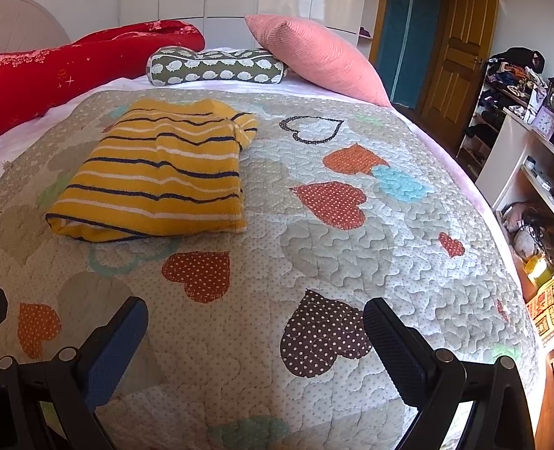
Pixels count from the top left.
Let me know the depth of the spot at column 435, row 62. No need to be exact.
216 centimeters
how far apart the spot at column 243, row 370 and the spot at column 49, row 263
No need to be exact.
21 centimeters
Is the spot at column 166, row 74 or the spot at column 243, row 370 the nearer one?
the spot at column 243, row 370
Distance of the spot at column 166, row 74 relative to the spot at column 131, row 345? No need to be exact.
73 centimeters
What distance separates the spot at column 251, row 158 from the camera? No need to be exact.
36 centimeters
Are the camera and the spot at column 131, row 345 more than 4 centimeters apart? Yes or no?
yes
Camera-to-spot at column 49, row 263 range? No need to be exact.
18 centimeters
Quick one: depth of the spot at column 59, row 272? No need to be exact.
18 centimeters
